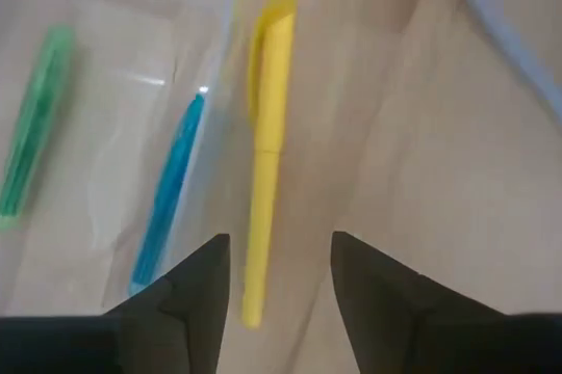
Q: To push the yellow marker at 265,156 away from the green marker at 28,125, should I put my hand on the left or right side of the yellow marker at 265,156, as seen from the camera?
A: left
Q: Which would survive longer if the image were gradually cropped from the left: the yellow marker at 265,156 or the green marker at 28,125?
A: the yellow marker
